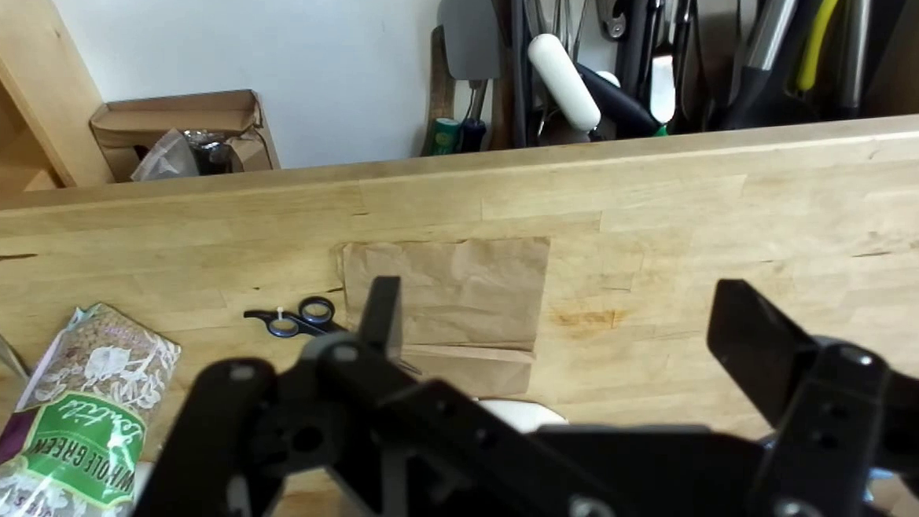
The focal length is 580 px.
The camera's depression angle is 47°.
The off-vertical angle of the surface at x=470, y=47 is 87°.
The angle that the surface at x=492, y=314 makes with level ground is 2°.
